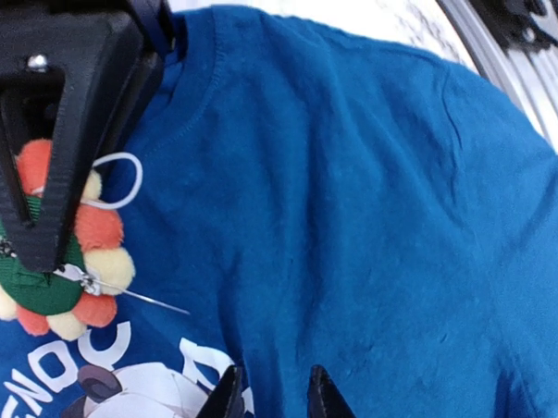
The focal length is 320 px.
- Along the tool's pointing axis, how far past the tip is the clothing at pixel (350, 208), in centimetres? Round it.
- 6 cm
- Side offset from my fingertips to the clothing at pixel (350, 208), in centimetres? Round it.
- right 3 cm
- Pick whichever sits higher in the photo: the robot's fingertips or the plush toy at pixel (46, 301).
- the plush toy at pixel (46, 301)
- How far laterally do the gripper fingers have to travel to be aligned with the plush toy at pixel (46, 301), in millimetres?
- left 76 mm
